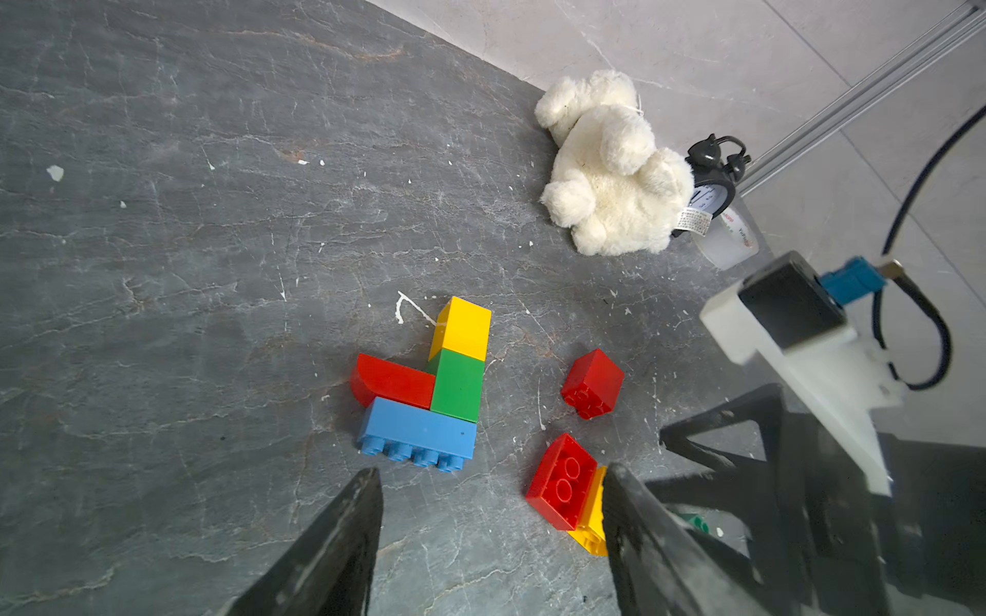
Question: Gripper pointing at the yellow brick at pixel (463, 319) with under 2 cm of offset from its axis?
1) No
2) Yes
Answer: 1) No

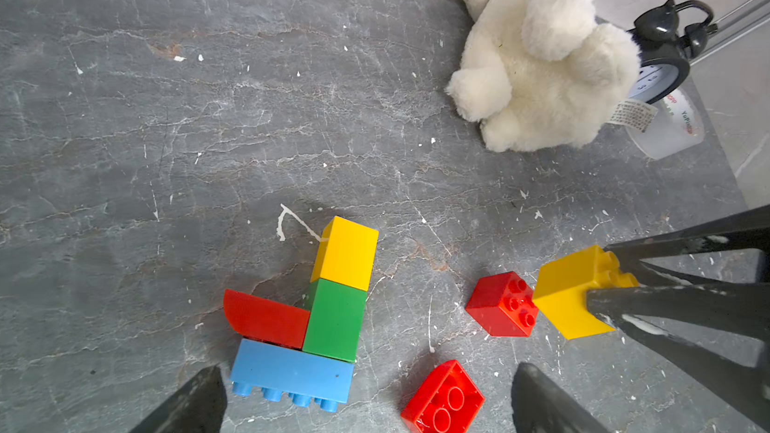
Question: Gripper pointing at the long blue brick at pixel (301, 375) with under 3.3 cm of offset from its axis?
1) No
2) Yes
Answer: 1) No

